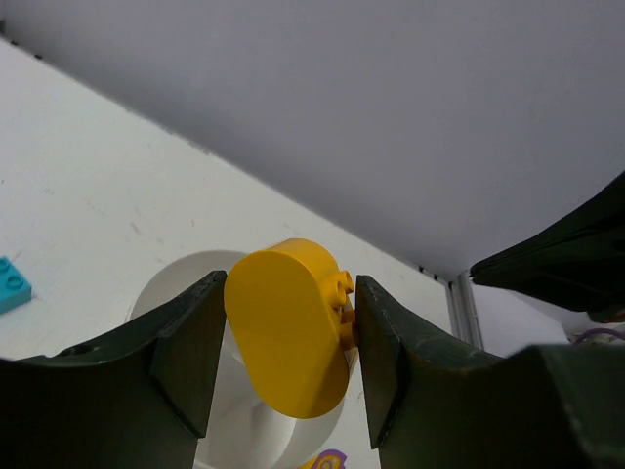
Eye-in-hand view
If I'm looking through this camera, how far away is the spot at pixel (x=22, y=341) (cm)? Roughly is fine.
The spot at pixel (x=22, y=341) sits about 26 cm away.

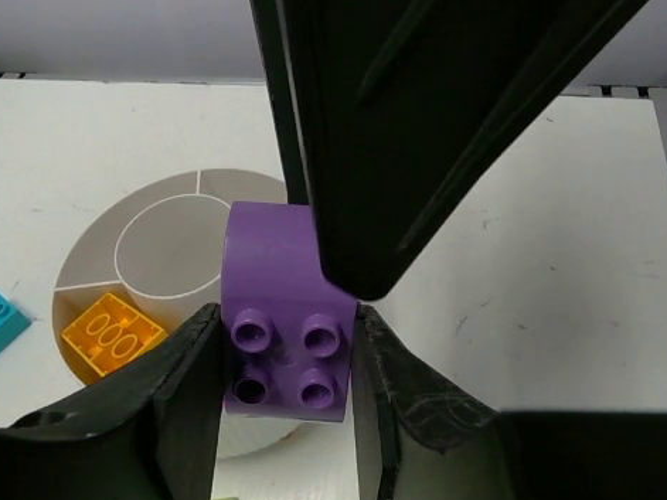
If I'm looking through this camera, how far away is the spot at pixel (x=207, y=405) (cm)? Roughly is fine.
The spot at pixel (x=207, y=405) sits about 11 cm away.

